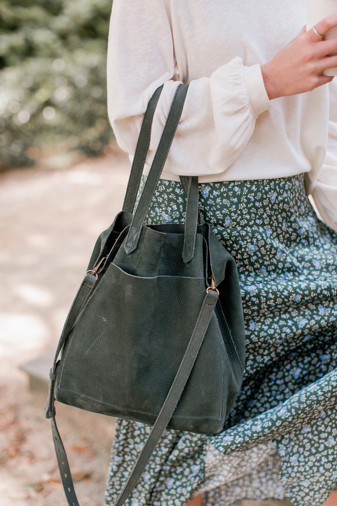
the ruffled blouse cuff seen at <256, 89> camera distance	98.4 centimetres
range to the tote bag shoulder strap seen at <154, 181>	101.6 centimetres
